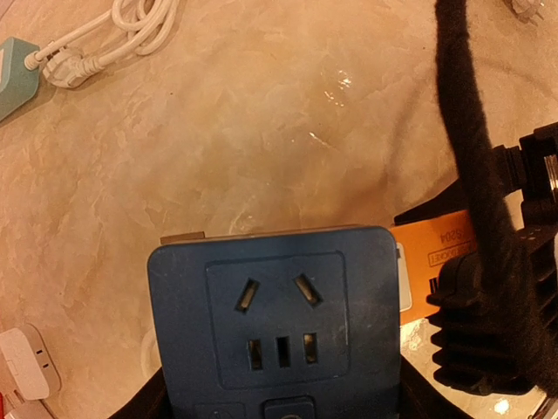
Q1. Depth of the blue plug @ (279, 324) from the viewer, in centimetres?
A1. about 6.3 centimetres

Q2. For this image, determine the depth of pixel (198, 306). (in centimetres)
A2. about 6.1 centimetres

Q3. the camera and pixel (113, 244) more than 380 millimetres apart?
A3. no

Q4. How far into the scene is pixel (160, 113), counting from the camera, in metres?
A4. about 0.192 metres

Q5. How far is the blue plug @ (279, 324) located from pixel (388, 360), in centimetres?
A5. about 3.0 centimetres

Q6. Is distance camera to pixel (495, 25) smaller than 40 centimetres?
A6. yes

